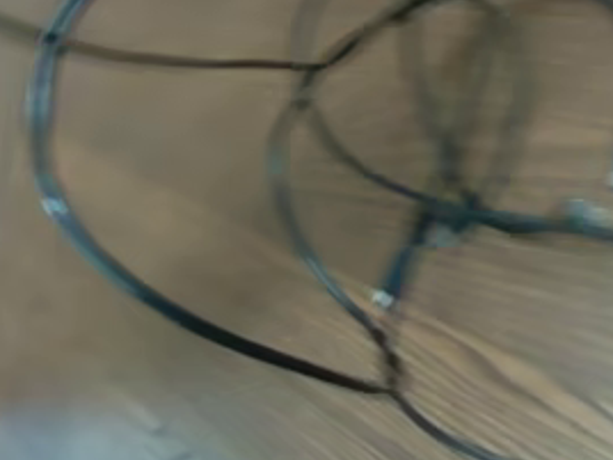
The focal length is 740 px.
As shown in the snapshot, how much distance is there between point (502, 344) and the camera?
37.6cm

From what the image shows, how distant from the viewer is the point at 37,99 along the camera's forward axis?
0.89 meters

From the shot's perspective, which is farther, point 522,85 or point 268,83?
point 268,83

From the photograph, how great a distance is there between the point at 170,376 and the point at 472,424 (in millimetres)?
275

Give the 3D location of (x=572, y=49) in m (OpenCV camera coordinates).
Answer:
(0.142, -0.096, 0.394)

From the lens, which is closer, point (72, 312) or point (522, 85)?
point (522, 85)

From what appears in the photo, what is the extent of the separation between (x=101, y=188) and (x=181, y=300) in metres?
0.20

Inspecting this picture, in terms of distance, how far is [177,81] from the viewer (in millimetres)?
678

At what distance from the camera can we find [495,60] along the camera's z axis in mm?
431

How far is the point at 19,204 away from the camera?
857mm

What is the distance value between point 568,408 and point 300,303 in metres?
0.20

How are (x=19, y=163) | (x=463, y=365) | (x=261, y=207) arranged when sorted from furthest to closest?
(x=19, y=163), (x=261, y=207), (x=463, y=365)

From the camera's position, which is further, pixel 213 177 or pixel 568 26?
pixel 213 177

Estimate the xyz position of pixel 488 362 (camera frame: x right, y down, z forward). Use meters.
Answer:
(0.095, 0.069, 0.379)

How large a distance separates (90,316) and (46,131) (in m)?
0.27

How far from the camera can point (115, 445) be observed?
1.979ft

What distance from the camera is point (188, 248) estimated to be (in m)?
0.60

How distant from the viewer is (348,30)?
53.0 centimetres

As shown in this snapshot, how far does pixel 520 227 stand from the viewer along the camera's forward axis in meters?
0.39

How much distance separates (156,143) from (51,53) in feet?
0.99

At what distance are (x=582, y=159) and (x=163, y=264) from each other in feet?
1.19

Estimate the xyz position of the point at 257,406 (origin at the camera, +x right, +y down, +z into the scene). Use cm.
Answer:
(-3.3, 11.9, 49.5)

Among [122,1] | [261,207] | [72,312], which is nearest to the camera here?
[261,207]
